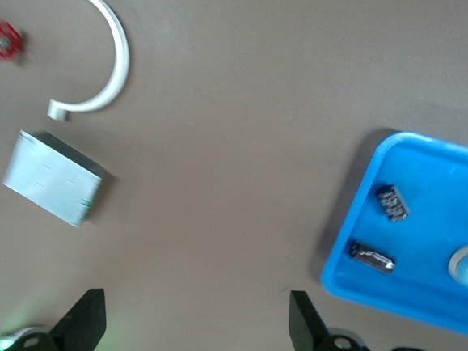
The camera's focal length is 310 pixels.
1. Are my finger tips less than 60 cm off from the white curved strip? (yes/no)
Yes
